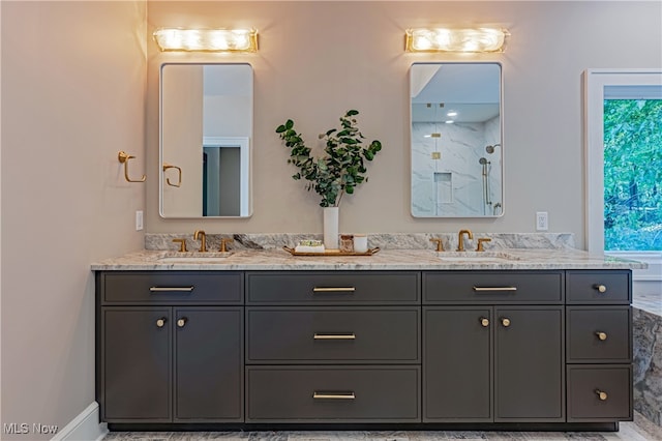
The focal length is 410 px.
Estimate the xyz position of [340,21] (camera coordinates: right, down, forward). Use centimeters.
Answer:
(6, -122, 249)

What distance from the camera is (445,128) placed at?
246cm

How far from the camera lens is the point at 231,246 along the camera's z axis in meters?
2.47

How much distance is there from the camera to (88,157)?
1.85 metres

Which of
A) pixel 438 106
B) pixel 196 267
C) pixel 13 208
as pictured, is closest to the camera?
pixel 13 208

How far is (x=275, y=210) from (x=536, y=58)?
185 cm

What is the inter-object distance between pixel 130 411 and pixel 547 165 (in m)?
2.64

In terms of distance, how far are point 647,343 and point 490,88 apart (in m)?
1.63

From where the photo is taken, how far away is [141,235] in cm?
242

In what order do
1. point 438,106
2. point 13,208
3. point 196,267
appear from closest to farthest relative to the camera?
point 13,208 < point 196,267 < point 438,106

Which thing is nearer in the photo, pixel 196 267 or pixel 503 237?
pixel 196 267

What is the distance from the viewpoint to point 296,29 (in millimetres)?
2490

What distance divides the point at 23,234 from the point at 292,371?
121cm

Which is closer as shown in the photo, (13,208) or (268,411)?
(13,208)

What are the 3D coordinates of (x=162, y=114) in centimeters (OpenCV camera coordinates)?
(-103, -65, 248)

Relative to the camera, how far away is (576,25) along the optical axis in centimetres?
248

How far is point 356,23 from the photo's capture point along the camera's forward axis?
8.17 ft

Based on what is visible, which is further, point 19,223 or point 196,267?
point 196,267

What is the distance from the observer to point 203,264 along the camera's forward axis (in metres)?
1.89

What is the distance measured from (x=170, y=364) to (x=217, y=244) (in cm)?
78

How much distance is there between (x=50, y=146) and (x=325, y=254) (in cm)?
133

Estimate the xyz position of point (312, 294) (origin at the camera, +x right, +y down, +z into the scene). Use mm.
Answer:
(-84, 345, 1891)

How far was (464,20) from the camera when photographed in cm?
249
